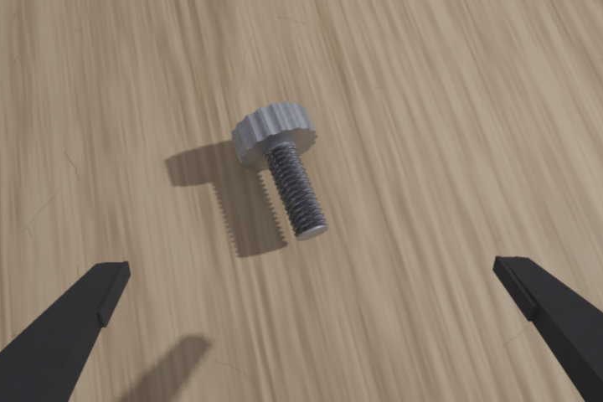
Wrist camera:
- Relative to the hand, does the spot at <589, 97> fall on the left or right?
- I'm going with right.
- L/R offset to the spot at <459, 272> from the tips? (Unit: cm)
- 7.3cm to the right or so.
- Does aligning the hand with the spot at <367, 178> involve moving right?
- Yes.
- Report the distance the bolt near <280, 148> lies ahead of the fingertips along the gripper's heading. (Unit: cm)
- Something like 8.9cm.
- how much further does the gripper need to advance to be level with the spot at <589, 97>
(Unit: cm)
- 11.9cm ahead.
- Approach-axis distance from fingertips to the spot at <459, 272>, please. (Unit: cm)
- Roughly 6.5cm ahead of the tips.
